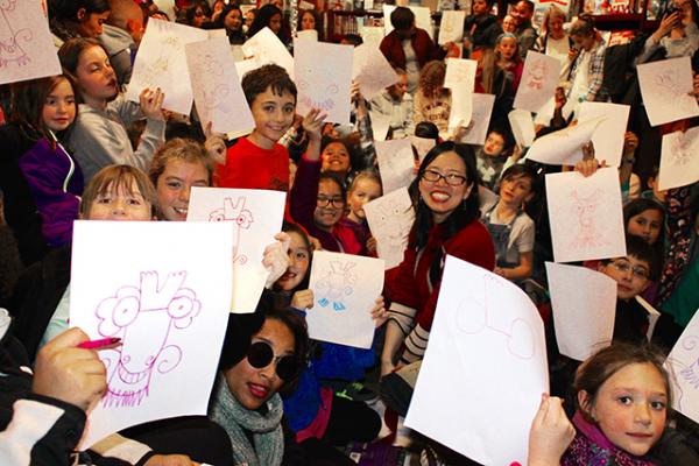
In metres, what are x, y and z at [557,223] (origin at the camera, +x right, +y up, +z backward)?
(0.89, 0.04, -3.40)

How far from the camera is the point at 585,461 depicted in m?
2.09

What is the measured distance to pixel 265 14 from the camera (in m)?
6.59

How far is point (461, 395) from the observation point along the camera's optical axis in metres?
1.56

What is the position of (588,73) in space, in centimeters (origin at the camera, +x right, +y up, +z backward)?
(196, 130, -653)

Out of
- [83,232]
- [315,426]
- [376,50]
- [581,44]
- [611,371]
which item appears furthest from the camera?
[581,44]

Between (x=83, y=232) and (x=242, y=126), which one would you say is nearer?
(x=83, y=232)

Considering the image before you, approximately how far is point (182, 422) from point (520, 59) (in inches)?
216

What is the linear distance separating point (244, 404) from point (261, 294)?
1.50 ft

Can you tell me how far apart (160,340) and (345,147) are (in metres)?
3.35

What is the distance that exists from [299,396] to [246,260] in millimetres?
1012

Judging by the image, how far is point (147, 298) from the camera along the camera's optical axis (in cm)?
144

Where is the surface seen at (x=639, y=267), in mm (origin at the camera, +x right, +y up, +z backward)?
(1296, -154, -3564)

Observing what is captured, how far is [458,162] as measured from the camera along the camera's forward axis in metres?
3.17

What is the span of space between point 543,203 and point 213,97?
2.24 meters

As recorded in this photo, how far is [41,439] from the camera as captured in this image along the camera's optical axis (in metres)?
1.18

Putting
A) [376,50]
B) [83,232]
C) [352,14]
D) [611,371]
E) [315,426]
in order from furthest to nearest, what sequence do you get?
[352,14], [376,50], [315,426], [611,371], [83,232]

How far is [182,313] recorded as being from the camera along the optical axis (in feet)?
4.84

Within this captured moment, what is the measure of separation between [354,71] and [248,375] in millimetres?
2548

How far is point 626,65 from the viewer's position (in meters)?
6.34

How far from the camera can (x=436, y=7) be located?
9.91m

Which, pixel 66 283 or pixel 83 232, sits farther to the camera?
pixel 66 283
